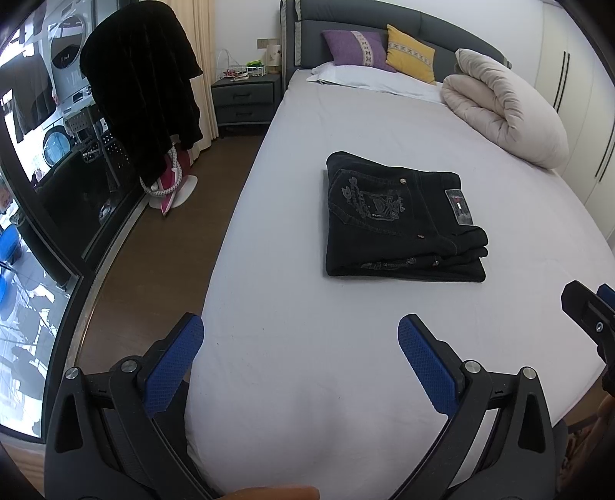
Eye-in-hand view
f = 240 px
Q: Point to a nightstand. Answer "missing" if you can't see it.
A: (x=246, y=100)
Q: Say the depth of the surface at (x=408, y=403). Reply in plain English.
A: The picture puts the surface at (x=408, y=403) at a depth of 165 millimeters.
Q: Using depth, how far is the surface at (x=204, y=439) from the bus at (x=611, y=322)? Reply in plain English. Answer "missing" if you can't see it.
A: missing
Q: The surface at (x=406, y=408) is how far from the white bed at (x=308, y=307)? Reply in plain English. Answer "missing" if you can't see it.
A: A straight line from the white bed at (x=308, y=307) to the surface at (x=406, y=408) would be 139 millimeters long.
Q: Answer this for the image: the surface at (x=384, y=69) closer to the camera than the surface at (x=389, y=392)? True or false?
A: false
